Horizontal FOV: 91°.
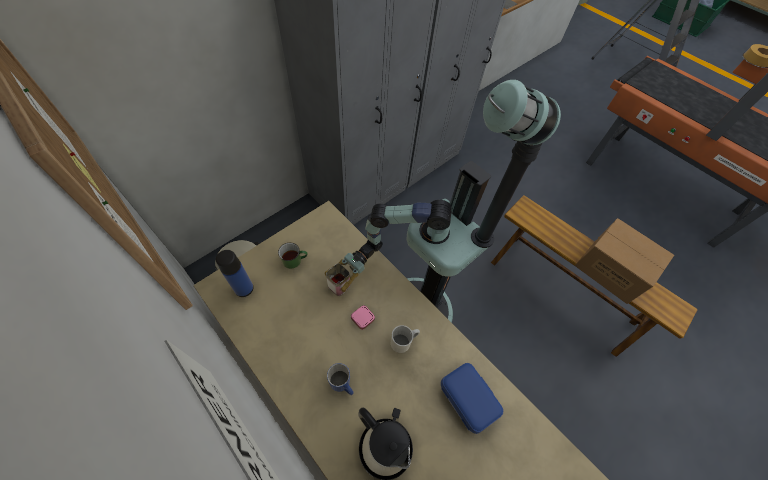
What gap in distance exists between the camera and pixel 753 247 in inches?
111.93

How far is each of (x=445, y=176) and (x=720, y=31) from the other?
4.277 m

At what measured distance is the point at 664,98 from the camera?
8.573 ft

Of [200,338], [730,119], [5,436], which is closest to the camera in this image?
[5,436]

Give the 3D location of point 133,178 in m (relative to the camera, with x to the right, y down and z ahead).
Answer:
(-1.214, -0.298, 1.846)

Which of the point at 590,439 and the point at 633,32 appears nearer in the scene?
the point at 590,439

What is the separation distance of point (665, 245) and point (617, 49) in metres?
2.600

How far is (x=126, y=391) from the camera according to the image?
322 mm

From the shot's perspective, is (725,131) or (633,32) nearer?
(725,131)

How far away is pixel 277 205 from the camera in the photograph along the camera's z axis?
2.739 m

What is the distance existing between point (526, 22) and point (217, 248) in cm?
325.2

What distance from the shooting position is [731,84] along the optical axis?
3.956 meters

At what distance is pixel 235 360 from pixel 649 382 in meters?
2.327

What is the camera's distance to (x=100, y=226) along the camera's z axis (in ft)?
2.396

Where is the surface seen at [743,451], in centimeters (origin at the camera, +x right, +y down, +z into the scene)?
(197.4, 116.1, 209.3)

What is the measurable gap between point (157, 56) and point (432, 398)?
173.6 cm

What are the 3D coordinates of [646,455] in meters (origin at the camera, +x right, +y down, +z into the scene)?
(1.417, 1.163, 2.057)

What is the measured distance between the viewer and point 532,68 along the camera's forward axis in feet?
12.877

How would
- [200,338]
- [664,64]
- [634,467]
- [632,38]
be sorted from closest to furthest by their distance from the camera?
1. [200,338]
2. [634,467]
3. [664,64]
4. [632,38]

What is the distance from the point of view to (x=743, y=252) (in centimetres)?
281.4

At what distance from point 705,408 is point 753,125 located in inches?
72.60

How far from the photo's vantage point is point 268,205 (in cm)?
267.0

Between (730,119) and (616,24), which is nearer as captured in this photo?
(730,119)
